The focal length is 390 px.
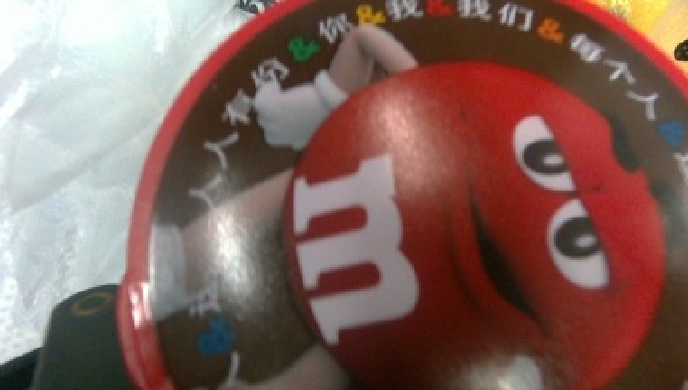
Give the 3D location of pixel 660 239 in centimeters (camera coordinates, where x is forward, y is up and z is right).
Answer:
(3.3, -0.4, 2.8)

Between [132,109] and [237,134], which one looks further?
[132,109]

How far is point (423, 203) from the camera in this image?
3.4cm

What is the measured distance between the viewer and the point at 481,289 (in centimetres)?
3.2

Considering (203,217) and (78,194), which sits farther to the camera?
(78,194)

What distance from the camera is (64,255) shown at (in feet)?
0.353

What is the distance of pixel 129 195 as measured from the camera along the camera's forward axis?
111mm

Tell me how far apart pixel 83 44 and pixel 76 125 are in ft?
0.088

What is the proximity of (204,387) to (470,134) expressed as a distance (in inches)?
1.23

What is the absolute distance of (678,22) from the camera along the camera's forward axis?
0.305 ft

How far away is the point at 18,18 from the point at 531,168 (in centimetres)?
14.7

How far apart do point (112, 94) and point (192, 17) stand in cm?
3.5

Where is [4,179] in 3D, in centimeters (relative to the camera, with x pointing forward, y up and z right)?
(11.2, 0.4, -9.6)

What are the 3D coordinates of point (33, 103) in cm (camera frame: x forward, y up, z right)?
(11.7, 2.7, -9.2)

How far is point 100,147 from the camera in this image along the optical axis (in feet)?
0.378

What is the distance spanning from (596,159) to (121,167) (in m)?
0.117

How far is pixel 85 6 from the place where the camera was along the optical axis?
0.403ft

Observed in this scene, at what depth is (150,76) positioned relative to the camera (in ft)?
0.395

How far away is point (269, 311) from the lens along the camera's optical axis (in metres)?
0.033

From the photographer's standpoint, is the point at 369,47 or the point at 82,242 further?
the point at 82,242

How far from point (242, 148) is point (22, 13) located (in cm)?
12.7
